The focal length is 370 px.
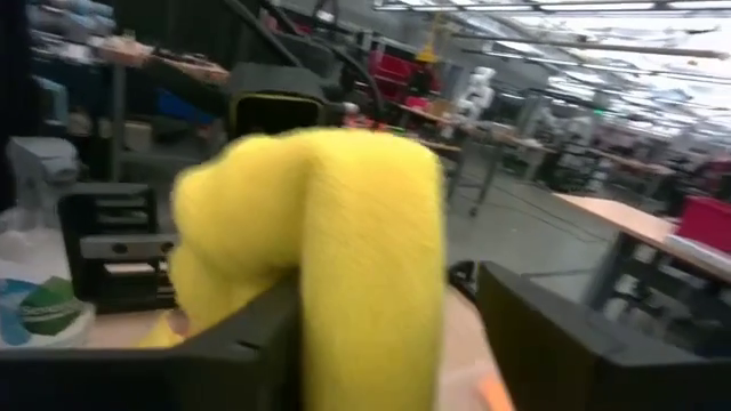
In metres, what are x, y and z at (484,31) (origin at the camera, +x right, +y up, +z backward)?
(1.564, 2.366, -4.964)

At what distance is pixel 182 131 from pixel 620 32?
4.952 m

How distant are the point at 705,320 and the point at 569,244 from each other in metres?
1.887

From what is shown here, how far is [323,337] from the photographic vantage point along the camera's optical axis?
76mm

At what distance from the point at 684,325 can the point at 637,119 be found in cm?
343.2

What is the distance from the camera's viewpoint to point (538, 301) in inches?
3.00

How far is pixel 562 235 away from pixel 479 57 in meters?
2.622

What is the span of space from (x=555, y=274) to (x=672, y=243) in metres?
1.589

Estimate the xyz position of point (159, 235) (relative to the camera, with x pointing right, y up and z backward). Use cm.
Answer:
(-10.9, -1.5, -19.1)

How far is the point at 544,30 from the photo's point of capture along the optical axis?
4742 millimetres

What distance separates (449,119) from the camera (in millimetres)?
3714

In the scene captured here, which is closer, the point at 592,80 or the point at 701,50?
the point at 701,50

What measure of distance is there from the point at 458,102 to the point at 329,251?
3.803m

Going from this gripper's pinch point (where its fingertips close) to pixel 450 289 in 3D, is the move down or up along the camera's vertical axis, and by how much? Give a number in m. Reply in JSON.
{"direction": "down", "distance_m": 0.163}

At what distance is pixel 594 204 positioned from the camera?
2081 millimetres

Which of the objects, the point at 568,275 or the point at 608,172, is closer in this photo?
the point at 568,275

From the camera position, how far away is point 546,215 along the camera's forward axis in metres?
4.669

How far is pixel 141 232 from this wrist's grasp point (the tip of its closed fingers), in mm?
158

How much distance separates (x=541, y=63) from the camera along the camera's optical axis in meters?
4.880

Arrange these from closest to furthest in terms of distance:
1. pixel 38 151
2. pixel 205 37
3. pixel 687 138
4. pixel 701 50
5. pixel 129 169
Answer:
pixel 38 151 → pixel 129 169 → pixel 205 37 → pixel 701 50 → pixel 687 138

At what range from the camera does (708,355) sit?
1994 millimetres

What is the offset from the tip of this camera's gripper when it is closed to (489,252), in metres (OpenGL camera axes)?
(1.039, -0.386, -3.112)

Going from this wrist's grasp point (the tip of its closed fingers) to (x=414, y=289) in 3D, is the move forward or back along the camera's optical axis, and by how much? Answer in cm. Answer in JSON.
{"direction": "back", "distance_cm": 3.2}

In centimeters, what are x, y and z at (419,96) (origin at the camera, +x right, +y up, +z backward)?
(61.8, 134.1, -450.1)

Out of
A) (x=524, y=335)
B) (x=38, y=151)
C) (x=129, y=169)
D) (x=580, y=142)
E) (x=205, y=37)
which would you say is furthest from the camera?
(x=580, y=142)

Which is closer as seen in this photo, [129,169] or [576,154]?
[129,169]

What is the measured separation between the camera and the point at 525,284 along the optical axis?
86 mm
